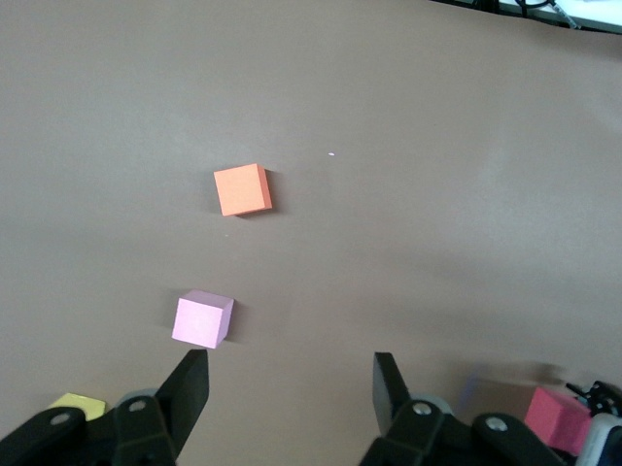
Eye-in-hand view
- the point at (403, 345) depth estimate: 23 inches
- measured depth of the point at (176, 38): 22 inches
- farther object (the point at (337, 195) | the point at (454, 433)): the point at (337, 195)
- measured distance the point at (520, 397) to the point at (236, 404): 17 inches
- the point at (309, 117) / the point at (176, 38) distance: 9 inches
